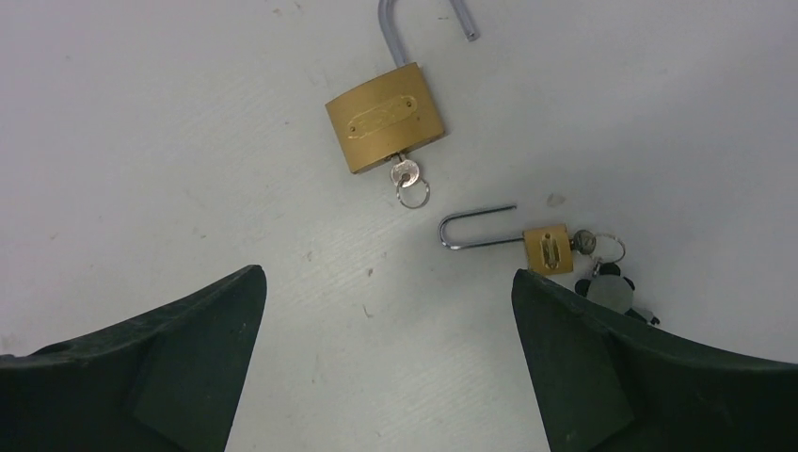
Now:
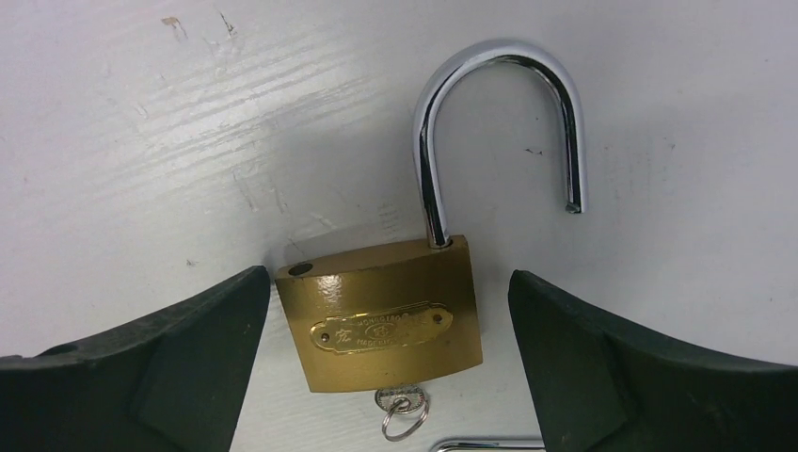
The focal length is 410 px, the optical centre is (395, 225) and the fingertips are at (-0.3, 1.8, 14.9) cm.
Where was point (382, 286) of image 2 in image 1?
[375, 89]
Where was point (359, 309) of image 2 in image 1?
[367, 107]
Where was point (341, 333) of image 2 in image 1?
[360, 124]
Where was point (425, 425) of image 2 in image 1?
[430, 201]
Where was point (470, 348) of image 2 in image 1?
[433, 121]
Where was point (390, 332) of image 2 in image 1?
[385, 117]
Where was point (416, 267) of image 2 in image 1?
[390, 76]
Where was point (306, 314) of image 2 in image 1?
[342, 119]
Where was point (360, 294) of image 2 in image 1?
[366, 97]
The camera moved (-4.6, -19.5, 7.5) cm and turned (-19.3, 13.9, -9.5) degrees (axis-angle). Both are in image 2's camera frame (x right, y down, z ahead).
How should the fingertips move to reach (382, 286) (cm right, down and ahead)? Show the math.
Same point in image 1: (375, 89)
Lens distortion: small
Corrected for the turn = (375, 89) rotated by (19.3, -13.9, 9.5) degrees = (299, -113)
Disparity in y = -113 − 286 = -399 px
Pixels from centre = -113 − 225 = -338 px
Depth = (focal length × move down − pixels from centre × move ahead) ÷ disparity = (410 × (-19.5) − (-338) × 7.5) ÷ (-399) = (-7995 − (-2535)) ÷ (-399) = -5460 ÷ (-399) = 13.7 cm
Right of the camera = (x − centre x) × depth ÷ focal length = (382 − 395) × 13.7 ÷ 410 = -0.4 cm
Down from the camera = (y − centre y) × depth ÷ focal length = (286 − 225) × 13.7 ÷ 410 = 2.0 cm
Offset = (right, down, depth) − fingertips = (-0.4, 2.0, 13.7) − (-0.3, 1.8, 14.9) = (-0.1, 0.2, -1.2) cm
Would closing now pinch that exact spot? yes
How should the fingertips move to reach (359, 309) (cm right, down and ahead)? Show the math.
Same point in image 1: (367, 107)
Lens distortion: small
Corrected for the turn = (367, 107) rotated by (19.3, -13.9, 9.5) degrees = (286, -90)
Disparity in y = -90 − 309 = -399 px
Pixels from centre = -90 − 225 = -315 px
Depth = (focal length × move down − pixels from centre × move ahead) ÷ disparity = (410 × (-19.5) − (-315) × 7.5) ÷ (-399) = (-7995 − (-2362.5)) ÷ (-399) = -5632.5 ÷ (-399) = 14.1 cm
Right of the camera = (x − centre x) × depth ÷ focal length = (359 − 395) × 14.1 ÷ 410 = -1.2 cm
Down from the camera = (y − centre y) × depth ÷ focal length = (309 − 225) × 14.1 ÷ 410 = 2.9 cm
Offset = (right, down, depth) − fingertips = (-1.2, 2.9, 14.1) − (-0.3, 1.8, 14.9) = (-0.9, 1.1, -0.8) cm
Would closing now pinch that exact spot? yes
